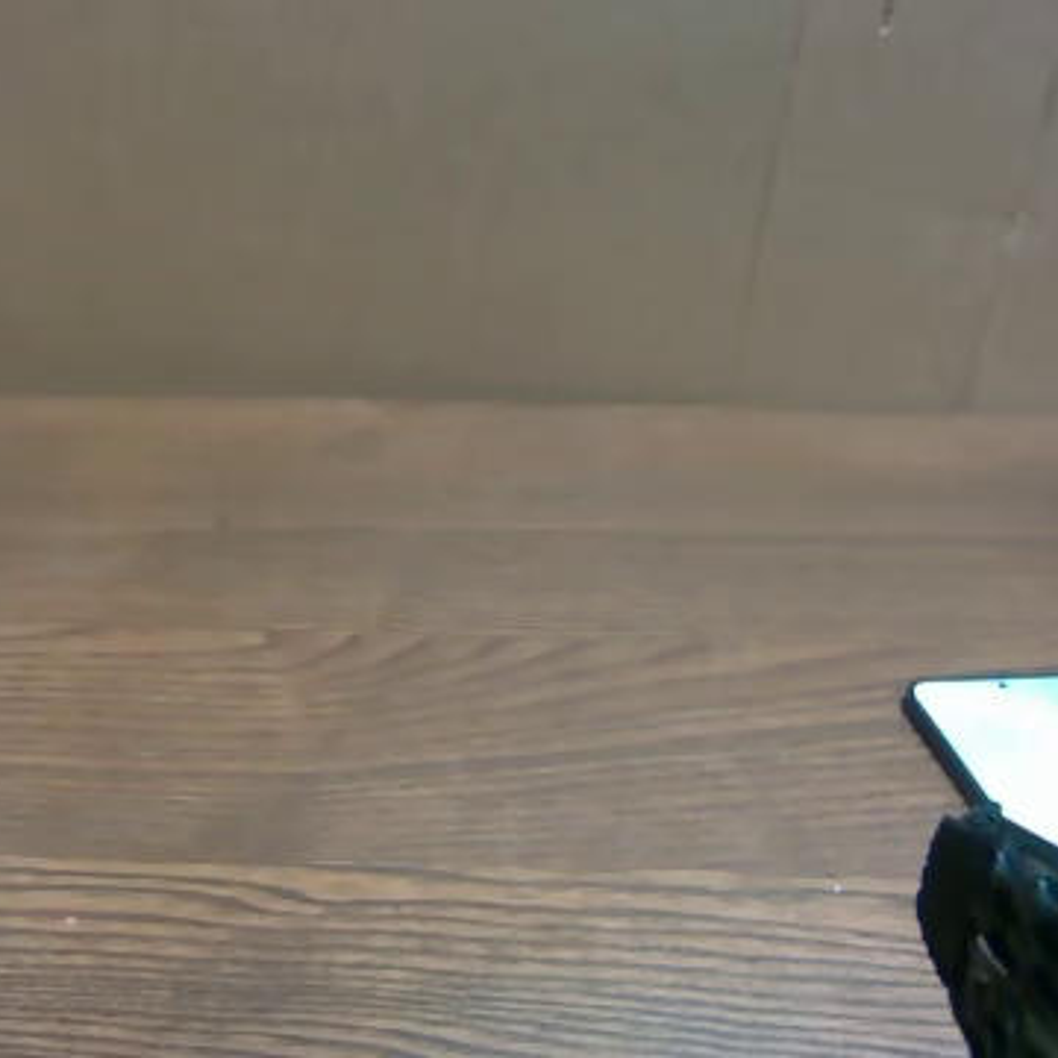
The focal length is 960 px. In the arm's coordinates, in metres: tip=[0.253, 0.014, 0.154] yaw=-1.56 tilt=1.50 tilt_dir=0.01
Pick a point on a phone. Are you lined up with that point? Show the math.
Phone: at (1047, 753)
Spot straight below the gripper: below the picture
Error right in the picture ≈ 0.220 m
Error up in the picture ≈ 0.182 m
Picture right, in the arm's axes = (cos(yaw), sin(yaw)) = (cos(-1.56), sin(-1.56)) = (0.011, -1.000)
Picture up, in the arm's axes = (-sin(yaw), cos(yaw)) = (1.000, 0.011)
Move = error right · picture right + error up · picture up = 0.220 · (0.011, -1.000) + 0.182 · (1.000, 0.011) = (0.184, -0.218) m
New position = tip + move = (0.253, 0.014) + (0.184, -0.218) = (0.437, -0.204) m
Distance to move = √(0.184² + (-0.218)²) = 0.285 m
Lined up (within 0.02 m)? 0.285 ≥ 0.02, so no
